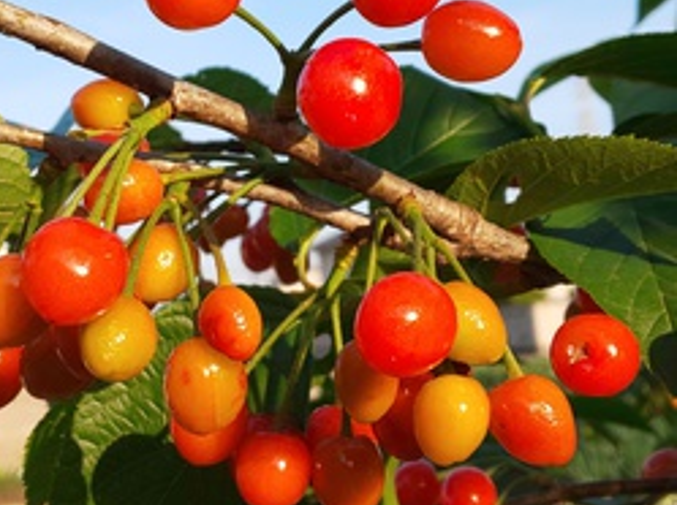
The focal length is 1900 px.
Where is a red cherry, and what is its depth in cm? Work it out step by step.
Location: (406, 324)
Edge pixels: (376, 367), (433, 281)
Apparent span = √((433 - 376)² + (367 - 281)²) = 103 px
Real span ≈ 1.6 cm
Distance = focal length · real span / apparent span = 1900 · 1.6 / 103 = 29.5 cm
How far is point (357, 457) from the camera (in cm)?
32.5
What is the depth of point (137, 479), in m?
0.34
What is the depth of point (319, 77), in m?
0.29
